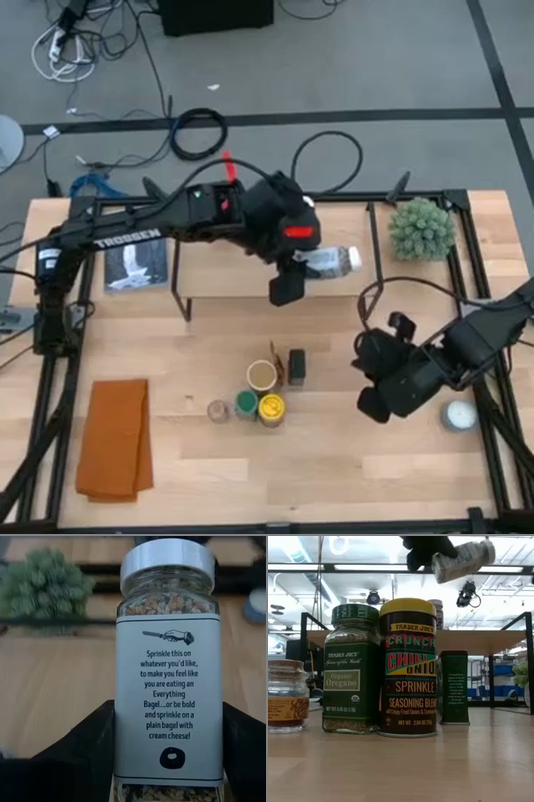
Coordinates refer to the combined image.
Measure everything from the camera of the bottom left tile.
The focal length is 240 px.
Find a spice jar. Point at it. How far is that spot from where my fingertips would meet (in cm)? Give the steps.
Where the fingertips would meet: pixel (170, 712), depth ≈ 11.0 cm
Spice jar: pixel (167, 647), depth ≈ 9.2 cm
Ahead = object depth - fingertip depth = 9.2 - 11.0 = -1.8 cm
Right of the fingertips ≈ -0.3 cm
Down from the fingertips ≈ -2.8 cm
Distance = √(ahead² + right² + down²) = √((-1.8)² + (-0.3)² + (-2.8)²) = 3.3 cm
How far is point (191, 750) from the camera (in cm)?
8.7
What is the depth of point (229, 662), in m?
0.436
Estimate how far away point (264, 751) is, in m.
0.065
